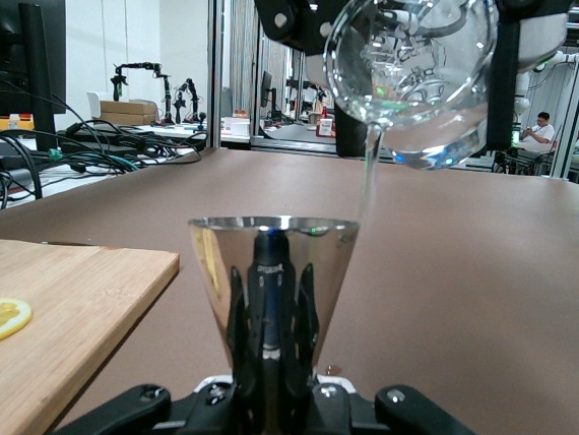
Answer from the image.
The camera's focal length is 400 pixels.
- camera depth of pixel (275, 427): 11 cm
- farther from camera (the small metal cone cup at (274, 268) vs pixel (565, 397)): Pixel (565, 397)
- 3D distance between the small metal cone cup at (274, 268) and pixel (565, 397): 24 cm
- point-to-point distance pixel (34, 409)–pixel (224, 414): 14 cm
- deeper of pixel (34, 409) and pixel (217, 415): Pixel (34, 409)
